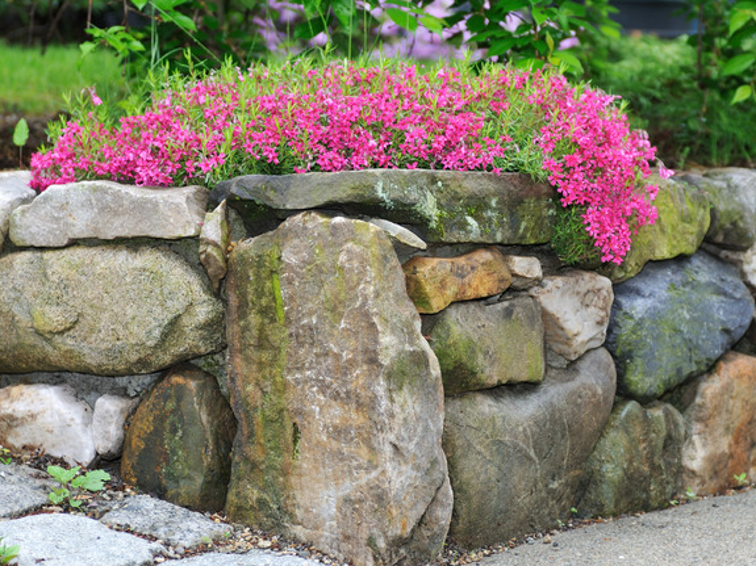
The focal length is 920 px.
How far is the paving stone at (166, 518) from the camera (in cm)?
272.9
